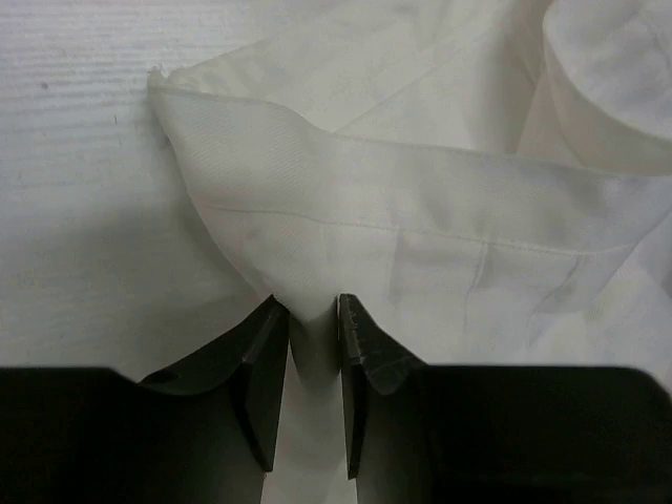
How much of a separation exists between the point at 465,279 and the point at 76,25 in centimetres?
18.5

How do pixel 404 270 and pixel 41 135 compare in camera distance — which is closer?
pixel 41 135

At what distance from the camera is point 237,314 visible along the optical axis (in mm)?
169

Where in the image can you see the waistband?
(420, 200)

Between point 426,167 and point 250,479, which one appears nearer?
point 250,479

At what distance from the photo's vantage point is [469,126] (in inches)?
7.83

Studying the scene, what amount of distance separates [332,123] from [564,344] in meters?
0.18

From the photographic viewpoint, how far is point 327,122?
0.556 feet

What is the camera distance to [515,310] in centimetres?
21.7

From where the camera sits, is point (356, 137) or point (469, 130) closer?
point (356, 137)

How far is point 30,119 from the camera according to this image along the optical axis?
0.418 ft

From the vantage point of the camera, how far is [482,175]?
20.0cm

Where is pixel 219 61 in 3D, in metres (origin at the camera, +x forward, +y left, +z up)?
(0.147, 0.039, 0.070)

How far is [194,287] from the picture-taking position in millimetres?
159

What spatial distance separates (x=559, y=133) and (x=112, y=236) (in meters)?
0.22

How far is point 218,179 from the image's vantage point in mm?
153

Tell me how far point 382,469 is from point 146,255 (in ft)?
0.39

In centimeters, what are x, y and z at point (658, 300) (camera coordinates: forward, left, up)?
(26.7, -21.7, -2.9)
